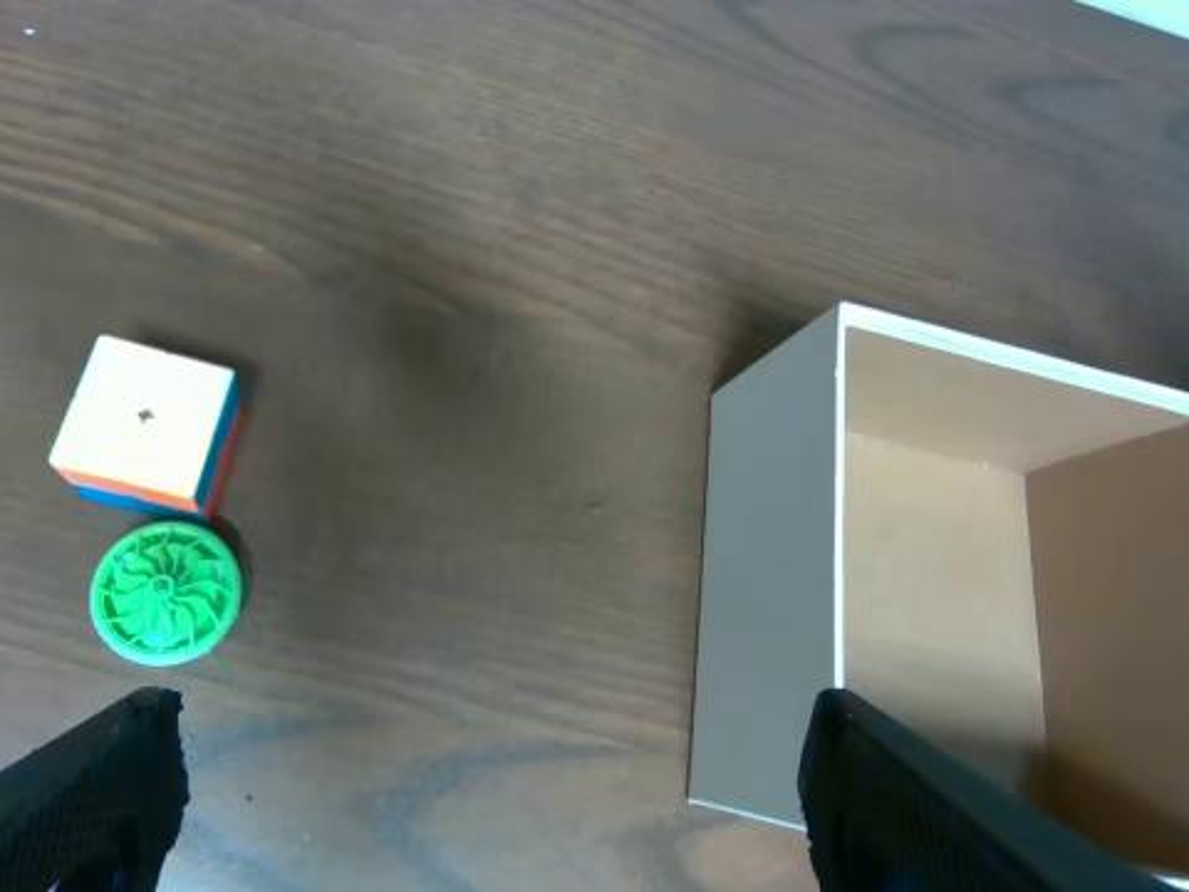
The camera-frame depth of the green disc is 11.3 in.
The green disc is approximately 2.0 in in width.
